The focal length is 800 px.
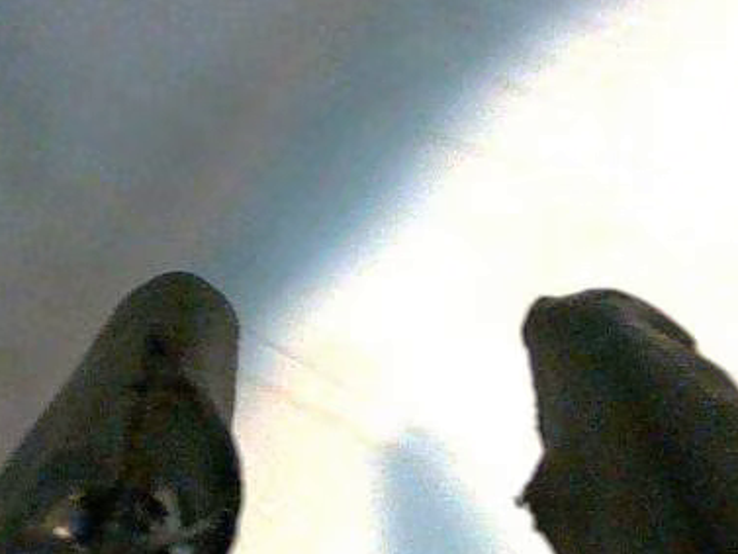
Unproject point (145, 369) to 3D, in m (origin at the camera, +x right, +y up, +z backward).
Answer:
(-0.021, -0.009, -0.073)

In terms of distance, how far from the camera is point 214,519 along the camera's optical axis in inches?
2.82

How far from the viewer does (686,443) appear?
7.3 cm

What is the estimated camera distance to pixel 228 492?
2.94 inches

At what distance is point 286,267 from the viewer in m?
0.208

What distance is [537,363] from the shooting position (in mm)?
95

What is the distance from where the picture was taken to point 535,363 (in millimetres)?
96

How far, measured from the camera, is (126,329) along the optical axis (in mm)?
81

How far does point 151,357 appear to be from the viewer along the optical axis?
7.5 centimetres

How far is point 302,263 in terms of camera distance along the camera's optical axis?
20.9 centimetres

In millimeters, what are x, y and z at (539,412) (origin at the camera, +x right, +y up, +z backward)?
(18, -15, -89)
